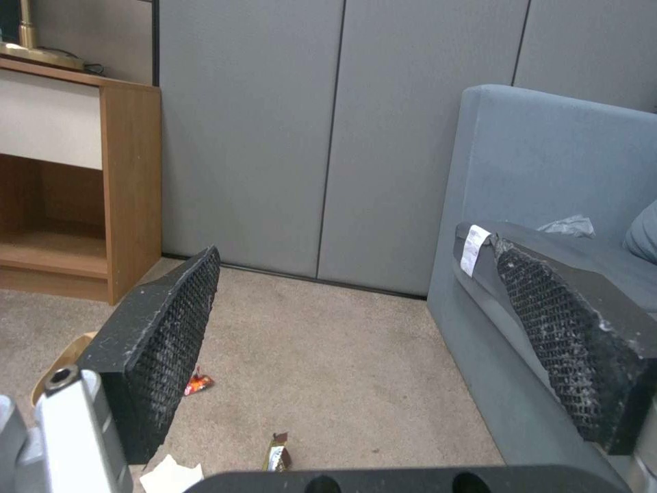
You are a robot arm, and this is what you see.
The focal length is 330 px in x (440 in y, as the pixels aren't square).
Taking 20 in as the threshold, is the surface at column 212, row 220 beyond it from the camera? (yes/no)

Yes.

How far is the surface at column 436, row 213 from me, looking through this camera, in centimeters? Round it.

The depth is 104 cm.

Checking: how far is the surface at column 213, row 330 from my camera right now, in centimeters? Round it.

75 cm.

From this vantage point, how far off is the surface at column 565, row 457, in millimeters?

The depth is 449 mm.

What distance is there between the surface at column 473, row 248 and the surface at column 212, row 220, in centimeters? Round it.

My estimate is 75 cm.

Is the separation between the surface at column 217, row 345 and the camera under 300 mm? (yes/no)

No.

